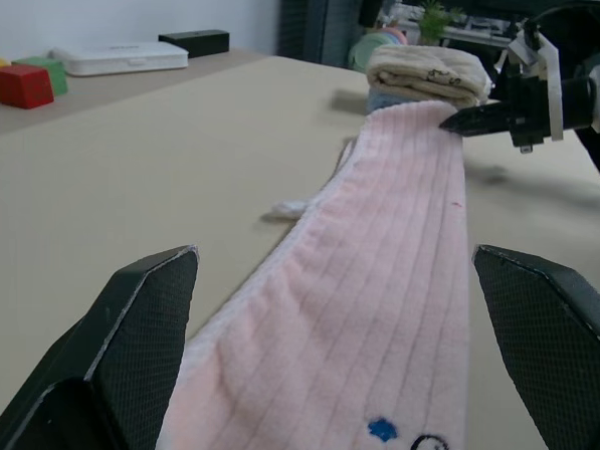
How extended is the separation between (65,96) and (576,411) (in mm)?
597

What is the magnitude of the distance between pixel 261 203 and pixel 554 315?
259mm

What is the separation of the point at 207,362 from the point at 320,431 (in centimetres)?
5.9

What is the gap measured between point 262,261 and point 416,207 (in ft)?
0.484

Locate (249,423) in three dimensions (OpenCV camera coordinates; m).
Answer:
(-0.020, 0.081, 0.160)

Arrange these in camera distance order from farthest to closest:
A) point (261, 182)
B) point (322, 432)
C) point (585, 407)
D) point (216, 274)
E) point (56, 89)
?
1. point (56, 89)
2. point (261, 182)
3. point (216, 274)
4. point (322, 432)
5. point (585, 407)

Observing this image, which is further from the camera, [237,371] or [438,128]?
[438,128]

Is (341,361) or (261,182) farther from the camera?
(261,182)

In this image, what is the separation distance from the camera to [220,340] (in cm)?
19.4

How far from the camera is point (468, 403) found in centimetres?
18.2

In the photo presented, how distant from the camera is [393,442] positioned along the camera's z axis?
161 millimetres

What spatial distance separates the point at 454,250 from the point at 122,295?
0.861 feet

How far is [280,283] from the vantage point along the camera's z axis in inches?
9.20

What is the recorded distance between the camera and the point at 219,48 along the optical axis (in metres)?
0.828

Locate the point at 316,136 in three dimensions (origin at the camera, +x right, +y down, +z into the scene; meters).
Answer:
(0.019, -0.105, 0.470)

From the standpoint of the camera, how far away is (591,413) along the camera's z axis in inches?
2.43

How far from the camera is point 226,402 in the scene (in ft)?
0.548

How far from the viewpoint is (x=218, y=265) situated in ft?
0.801

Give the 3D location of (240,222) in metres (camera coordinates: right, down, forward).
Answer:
(-0.043, -0.002, 0.289)

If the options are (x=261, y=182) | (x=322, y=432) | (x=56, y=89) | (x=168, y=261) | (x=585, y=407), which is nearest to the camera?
(x=585, y=407)

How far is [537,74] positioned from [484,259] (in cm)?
35.0

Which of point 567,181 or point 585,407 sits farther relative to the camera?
point 567,181

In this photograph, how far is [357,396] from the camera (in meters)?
0.177
